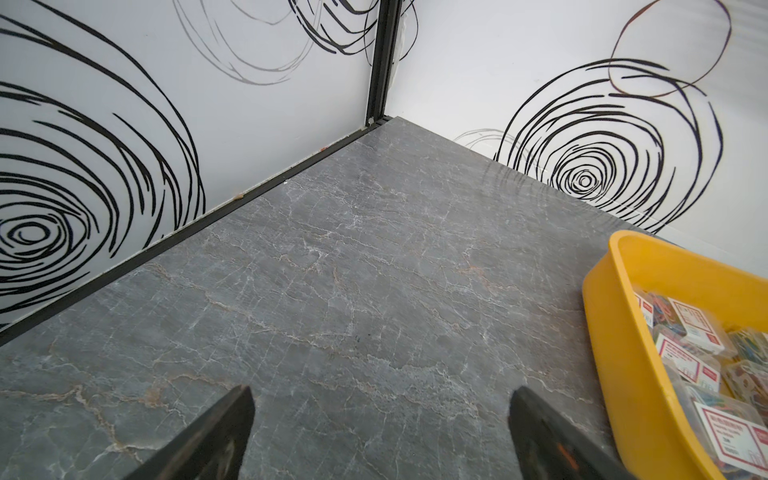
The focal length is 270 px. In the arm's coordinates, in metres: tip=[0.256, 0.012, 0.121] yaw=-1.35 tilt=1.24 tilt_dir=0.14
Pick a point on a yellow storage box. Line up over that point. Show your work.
Yellow storage box: pixel (660, 447)
Going straight down, the gripper lands at: (344, 453)
Gap right in the picture ≈ 0.199 m
Gap up in the picture ≈ 0.000 m
Picture right, in the arm's axes = (cos(yaw), sin(yaw)) = (cos(-1.35), sin(-1.35)) = (0.219, -0.976)
Picture up, in the arm's axes = (-sin(yaw), cos(yaw)) = (0.976, 0.219)
Move = gap right · picture right + gap up · picture up = 0.199 · (0.219, -0.976) + 0.000 · (0.976, 0.219) = (0.044, -0.194) m
New position = tip + move = (0.256, 0.012) + (0.044, -0.194) = (0.300, -0.182) m
Length of the move = √(0.044² + (-0.194)²) = 0.199 m
Lined up before the move (within 0.02 m)? 0.199 ≥ 0.02, so no
